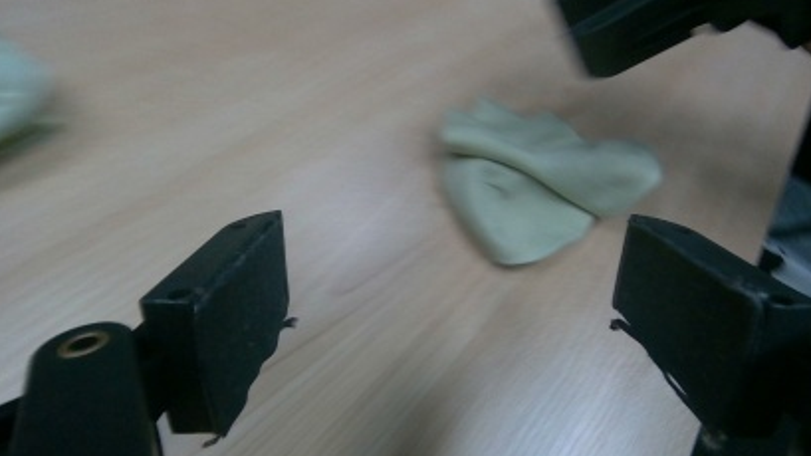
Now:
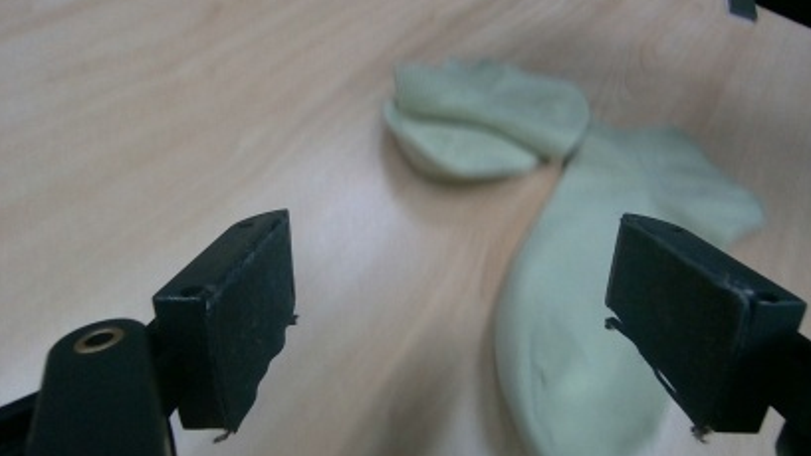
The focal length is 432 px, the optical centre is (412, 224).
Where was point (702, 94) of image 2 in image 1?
[673, 88]
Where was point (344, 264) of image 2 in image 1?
[323, 182]
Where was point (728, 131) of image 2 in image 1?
[693, 120]
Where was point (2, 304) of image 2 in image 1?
[25, 178]
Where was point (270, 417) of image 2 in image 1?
hidden
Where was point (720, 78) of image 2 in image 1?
[692, 78]
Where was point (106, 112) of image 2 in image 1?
[131, 47]
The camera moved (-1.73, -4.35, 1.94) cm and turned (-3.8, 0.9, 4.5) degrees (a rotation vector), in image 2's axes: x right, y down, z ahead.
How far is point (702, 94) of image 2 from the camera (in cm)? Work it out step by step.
Match in image 1: (673, 88)
Lens distortion: small
With the camera's turn undone = (673, 88) rotated by (3.8, -0.9, -4.5) degrees = (657, 37)
Shift in y = 37 - 94 = -57 px
Pixels from centre = 37 - 224 = -187 px
Depth = (focal length · move down - pixels from centre · move ahead) / shift = (432 · (-4.35) - (-187) · 1.94) / (-57) = (-1879.2 - (-362.78)) / (-57) = -1516.42 / (-57) = 26.6 cm
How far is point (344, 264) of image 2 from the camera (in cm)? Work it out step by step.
Match in image 1: (323, 182)
Lens distortion: small
With the camera's turn undone = (323, 182) rotated by (3.8, -0.9, -4.5) degrees = (311, 160)
Shift in y = 160 - 264 = -104 px
Pixels from centre = 160 - 224 = -64 px
Depth = (focal length · move down - pixels from centre · move ahead) / shift = (432 · (-4.35) - (-64) · 1.94) / (-104) = (-1879.2 - (-124.16)) / (-104) = -1755.04 / (-104) = 16.9 cm
